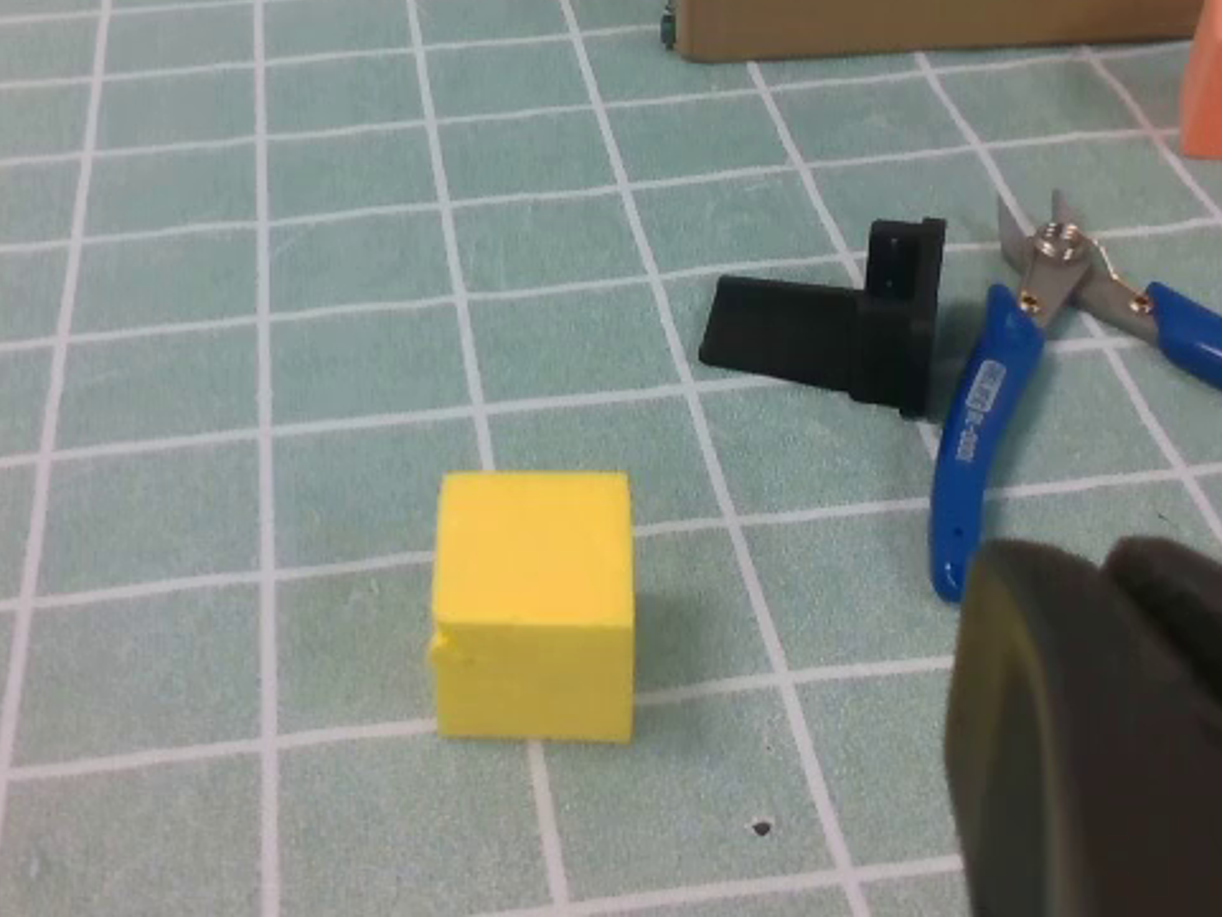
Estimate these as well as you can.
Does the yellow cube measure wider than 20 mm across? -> yes
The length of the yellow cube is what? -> approximately 48 mm
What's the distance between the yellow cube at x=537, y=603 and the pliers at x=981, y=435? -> approximately 116 mm
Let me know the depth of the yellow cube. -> approximately 260 mm
